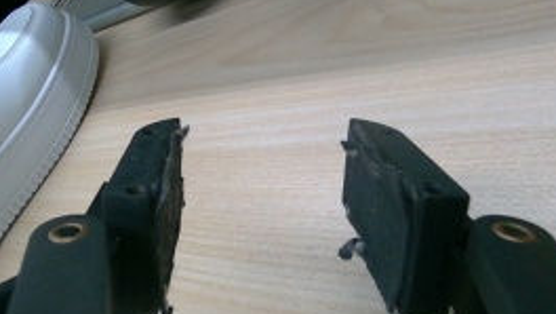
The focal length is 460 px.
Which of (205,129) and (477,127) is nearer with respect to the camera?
(477,127)

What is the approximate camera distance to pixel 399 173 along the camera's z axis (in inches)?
3.19

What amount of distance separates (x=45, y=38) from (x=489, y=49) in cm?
24.7

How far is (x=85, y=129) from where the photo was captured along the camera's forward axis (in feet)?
0.849

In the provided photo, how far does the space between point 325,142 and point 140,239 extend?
97 millimetres

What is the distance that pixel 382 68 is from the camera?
0.537 ft

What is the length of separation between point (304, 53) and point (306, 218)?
7.9cm

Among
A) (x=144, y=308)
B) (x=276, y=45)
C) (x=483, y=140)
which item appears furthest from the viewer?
(x=276, y=45)

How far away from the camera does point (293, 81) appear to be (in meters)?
0.185

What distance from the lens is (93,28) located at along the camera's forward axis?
35.3cm

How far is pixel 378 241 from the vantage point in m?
0.091

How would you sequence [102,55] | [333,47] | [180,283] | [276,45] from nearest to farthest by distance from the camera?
1. [180,283]
2. [333,47]
3. [276,45]
4. [102,55]

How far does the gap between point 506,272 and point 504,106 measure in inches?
3.13

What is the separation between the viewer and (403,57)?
0.162 metres

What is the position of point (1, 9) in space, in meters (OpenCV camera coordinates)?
(-0.830, -0.441, 1.256)

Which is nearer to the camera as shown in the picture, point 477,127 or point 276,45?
point 477,127

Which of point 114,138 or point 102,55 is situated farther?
point 102,55

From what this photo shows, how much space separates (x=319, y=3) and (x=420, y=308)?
0.159 metres

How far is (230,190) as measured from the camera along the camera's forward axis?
0.167m

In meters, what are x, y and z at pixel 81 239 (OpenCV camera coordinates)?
(-0.028, 0.012, 0.063)

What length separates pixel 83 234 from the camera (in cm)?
6.3

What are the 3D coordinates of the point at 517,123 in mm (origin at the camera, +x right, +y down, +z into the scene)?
(62, -9, 127)

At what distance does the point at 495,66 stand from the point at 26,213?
9.05 inches
